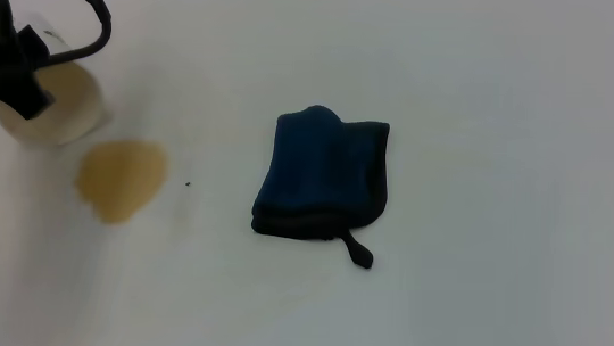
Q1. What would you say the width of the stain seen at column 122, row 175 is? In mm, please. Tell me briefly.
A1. 79 mm

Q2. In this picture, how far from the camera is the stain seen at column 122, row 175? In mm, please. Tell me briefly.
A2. I'd say 607 mm.

